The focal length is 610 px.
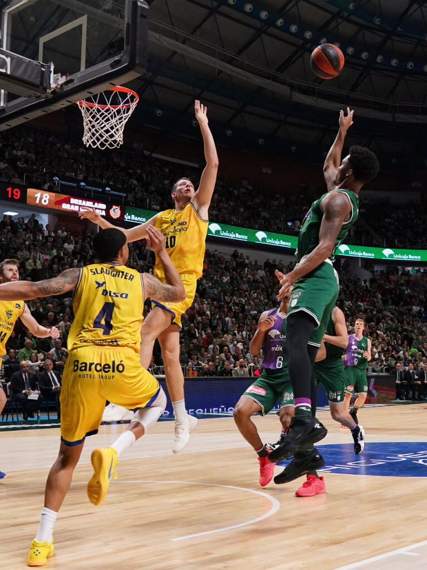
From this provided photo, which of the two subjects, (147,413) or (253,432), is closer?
(147,413)

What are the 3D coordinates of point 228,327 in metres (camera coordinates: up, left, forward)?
(-1.53, -0.54, 21.61)

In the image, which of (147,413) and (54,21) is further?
(54,21)

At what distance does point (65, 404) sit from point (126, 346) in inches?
20.1

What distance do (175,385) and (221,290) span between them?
1941 cm

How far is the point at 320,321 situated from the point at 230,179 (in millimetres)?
29867

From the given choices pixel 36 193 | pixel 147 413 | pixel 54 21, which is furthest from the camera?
pixel 36 193

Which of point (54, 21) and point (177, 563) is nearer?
point (177, 563)

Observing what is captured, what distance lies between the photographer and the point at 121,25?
612cm

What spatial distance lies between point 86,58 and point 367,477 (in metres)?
5.40

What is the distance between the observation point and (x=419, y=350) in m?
28.1

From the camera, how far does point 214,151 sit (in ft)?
18.5

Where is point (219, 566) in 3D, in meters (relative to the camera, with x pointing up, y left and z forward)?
(-1.57, -0.03, 3.38)

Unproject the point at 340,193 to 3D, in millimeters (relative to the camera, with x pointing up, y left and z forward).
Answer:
(702, -974, 4629)

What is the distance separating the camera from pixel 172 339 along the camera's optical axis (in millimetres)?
5840

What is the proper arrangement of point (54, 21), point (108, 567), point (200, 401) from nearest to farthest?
point (108, 567), point (54, 21), point (200, 401)

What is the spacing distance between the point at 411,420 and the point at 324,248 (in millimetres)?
10716

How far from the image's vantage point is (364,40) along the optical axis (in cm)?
2919

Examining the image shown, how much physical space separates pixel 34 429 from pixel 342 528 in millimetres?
8592

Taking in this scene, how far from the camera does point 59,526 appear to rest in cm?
437

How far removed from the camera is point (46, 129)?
87.0ft

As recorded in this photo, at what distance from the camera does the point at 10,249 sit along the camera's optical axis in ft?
60.3

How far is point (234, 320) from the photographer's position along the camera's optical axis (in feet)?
73.9
